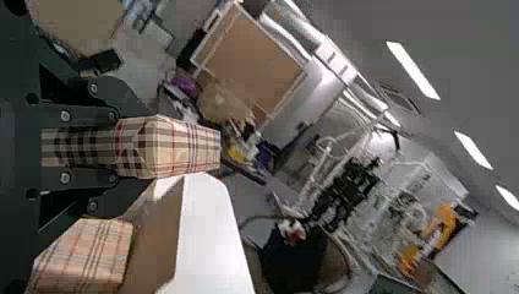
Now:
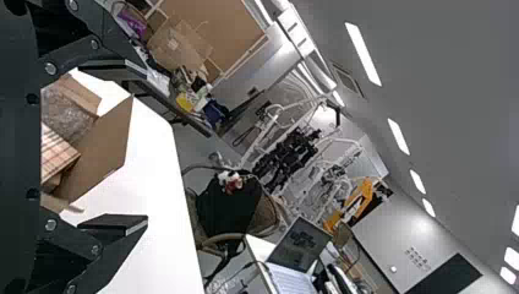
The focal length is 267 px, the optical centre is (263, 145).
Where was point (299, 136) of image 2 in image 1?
[357, 167]
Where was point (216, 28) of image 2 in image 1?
[257, 74]
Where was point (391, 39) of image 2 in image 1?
[442, 50]
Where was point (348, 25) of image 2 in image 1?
[389, 44]
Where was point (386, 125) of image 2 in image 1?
[455, 140]
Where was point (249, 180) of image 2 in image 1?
[311, 229]
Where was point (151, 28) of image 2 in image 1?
[199, 86]
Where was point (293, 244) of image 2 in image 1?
out of view
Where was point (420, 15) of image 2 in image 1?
[474, 19]
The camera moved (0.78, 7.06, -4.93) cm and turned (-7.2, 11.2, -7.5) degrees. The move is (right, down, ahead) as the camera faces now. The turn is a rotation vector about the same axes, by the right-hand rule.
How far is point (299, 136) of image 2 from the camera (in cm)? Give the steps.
In image 1: (357, 167)
Lens distortion: small
Without the rotation = (357, 167) rotated by (7.2, -11.2, 7.5) degrees = (300, 141)
Shift in y = 141 − 136 = 5 px, too small to triangulate
Estimated depth ≈ 315.8 cm
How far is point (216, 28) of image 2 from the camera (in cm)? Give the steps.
In image 1: (257, 74)
Lens distortion: small
Without the rotation = (257, 74) rotated by (7.2, -11.2, 7.5) degrees = (215, 31)
Shift in y = 31 − 28 = 3 px, too small to triangulate
Estimated depth ≈ 343.7 cm
